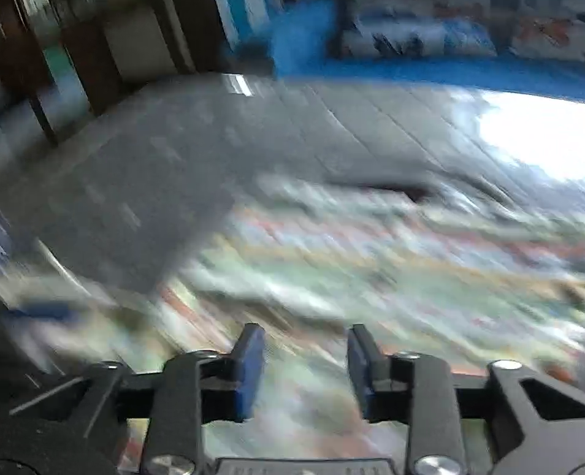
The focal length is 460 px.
Question: So how far away from us is the surface at <564, 51> in this picture?
[a] 1.349 m [b] 2.214 m
Answer: [a]

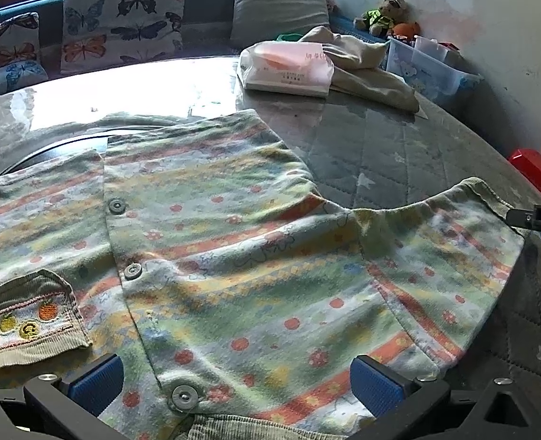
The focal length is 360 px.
Question: So how far away from us is the surface at <403, 162> in this picture?
[a] 0.387 m [b] 0.565 m
Answer: [a]

